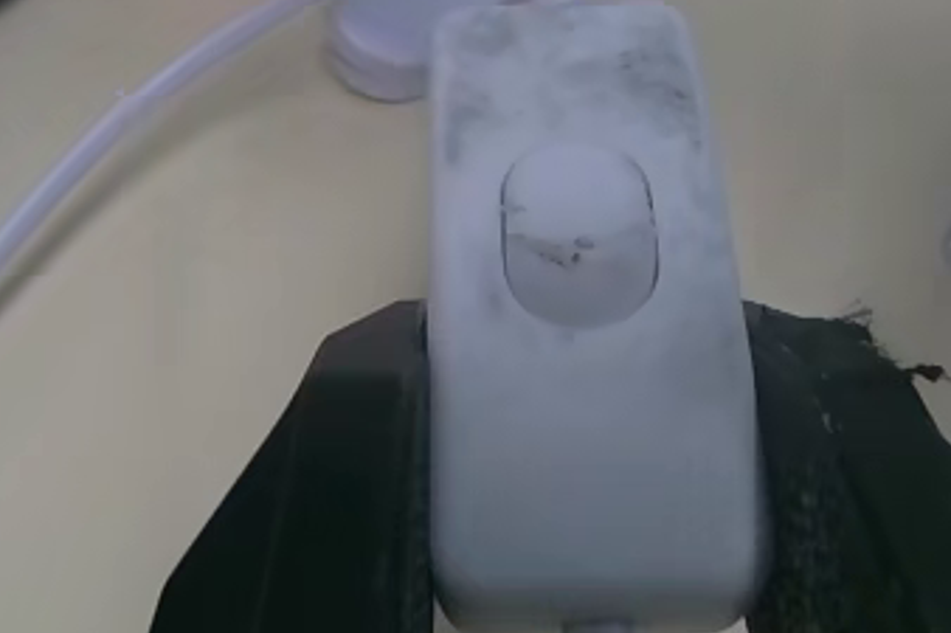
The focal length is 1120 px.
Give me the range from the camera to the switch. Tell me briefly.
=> Around 7.9 cm.
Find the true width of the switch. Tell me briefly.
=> 1.1 cm wide.
